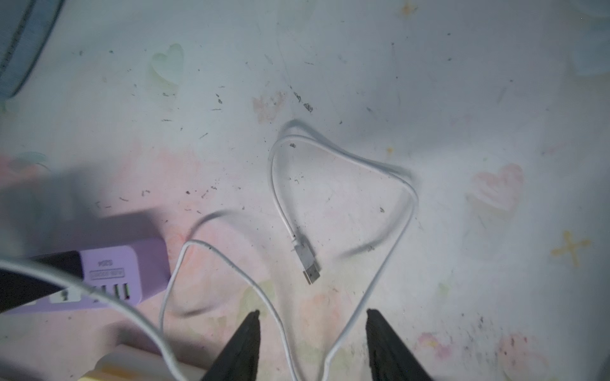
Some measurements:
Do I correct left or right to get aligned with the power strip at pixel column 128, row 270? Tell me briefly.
Easy: left.
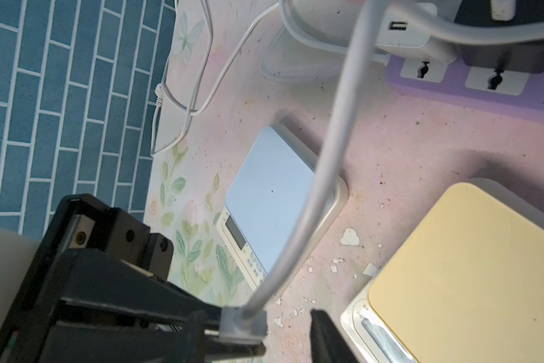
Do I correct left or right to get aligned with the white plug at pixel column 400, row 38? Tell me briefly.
Easy: right.
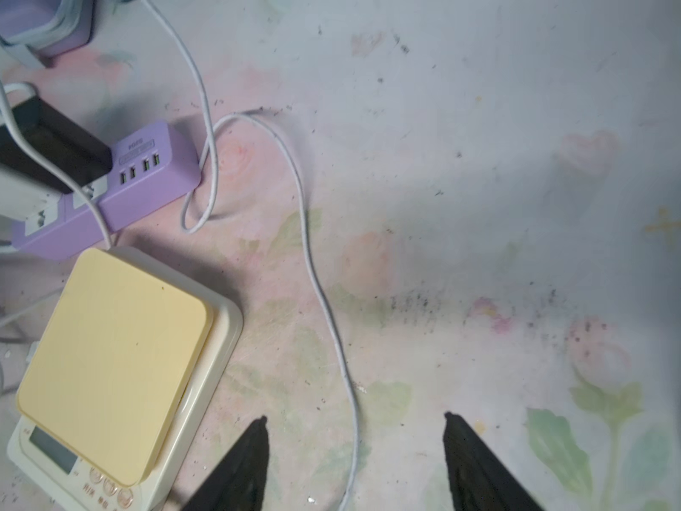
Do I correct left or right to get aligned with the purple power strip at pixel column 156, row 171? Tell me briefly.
Easy: left.
